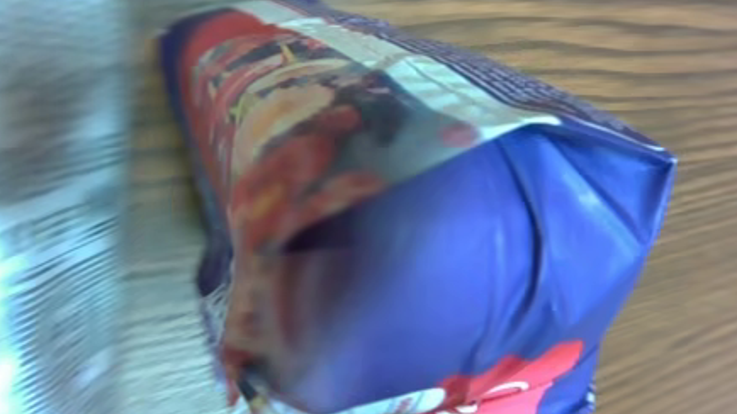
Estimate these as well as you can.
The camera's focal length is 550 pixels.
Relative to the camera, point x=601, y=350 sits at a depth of 0.263 m.
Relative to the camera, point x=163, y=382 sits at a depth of 0.178 m.
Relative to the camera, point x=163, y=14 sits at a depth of 0.150 m.
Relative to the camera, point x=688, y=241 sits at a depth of 0.265 m.
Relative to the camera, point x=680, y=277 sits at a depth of 0.270 m.
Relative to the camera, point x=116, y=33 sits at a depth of 0.144 m.
